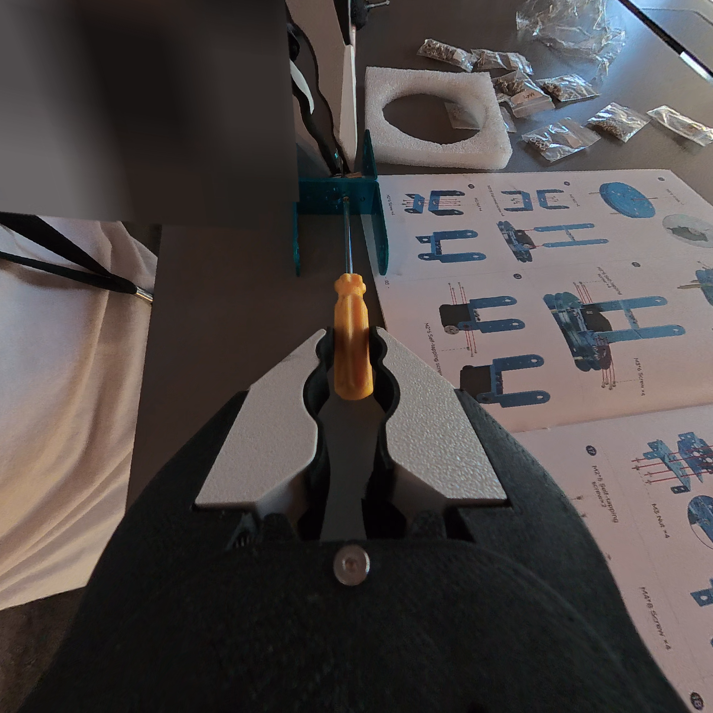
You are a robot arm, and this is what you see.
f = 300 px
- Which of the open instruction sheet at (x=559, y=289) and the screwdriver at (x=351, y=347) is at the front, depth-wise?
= screwdriver
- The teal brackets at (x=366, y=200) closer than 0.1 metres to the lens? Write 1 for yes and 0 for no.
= 0
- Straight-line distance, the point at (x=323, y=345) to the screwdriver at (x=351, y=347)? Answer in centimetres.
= 2.3
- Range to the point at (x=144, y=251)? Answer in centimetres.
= 25.3
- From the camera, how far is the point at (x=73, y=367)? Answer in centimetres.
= 17.6
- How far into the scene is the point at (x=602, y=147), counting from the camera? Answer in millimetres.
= 278
